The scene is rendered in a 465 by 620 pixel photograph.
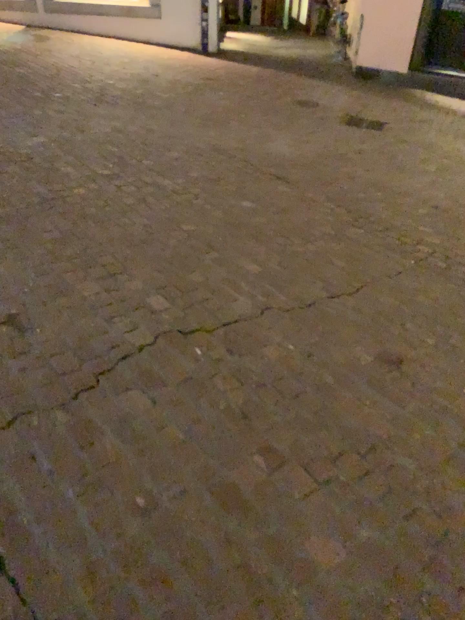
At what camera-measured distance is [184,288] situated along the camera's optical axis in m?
2.44

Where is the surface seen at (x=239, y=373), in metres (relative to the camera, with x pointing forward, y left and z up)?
(1.97, -0.03, -0.27)

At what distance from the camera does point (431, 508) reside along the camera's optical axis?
1.58 meters

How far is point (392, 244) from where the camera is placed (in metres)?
3.32

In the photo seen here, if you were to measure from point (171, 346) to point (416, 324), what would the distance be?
1234mm

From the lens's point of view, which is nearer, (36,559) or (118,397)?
(36,559)

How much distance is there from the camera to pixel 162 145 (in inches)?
172

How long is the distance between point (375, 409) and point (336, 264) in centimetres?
120

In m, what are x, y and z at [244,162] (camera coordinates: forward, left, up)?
(4.34, -0.11, 1.20)

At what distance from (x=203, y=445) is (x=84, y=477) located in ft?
1.23

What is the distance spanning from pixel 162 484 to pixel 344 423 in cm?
70

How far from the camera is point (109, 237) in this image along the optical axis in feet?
9.07

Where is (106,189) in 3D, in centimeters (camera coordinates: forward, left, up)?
(334, 82, 75)

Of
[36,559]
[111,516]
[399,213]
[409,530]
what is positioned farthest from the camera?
[399,213]

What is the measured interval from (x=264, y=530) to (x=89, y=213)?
7.10ft

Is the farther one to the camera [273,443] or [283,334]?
[283,334]

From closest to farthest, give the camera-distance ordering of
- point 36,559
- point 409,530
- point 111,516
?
point 36,559 < point 111,516 < point 409,530

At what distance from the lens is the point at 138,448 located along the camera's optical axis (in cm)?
158

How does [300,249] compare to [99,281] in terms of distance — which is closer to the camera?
[99,281]

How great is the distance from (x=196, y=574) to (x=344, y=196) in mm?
3258

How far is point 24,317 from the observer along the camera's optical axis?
2.05 meters

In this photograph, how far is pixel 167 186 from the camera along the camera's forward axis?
356 cm

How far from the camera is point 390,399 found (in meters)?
1.99
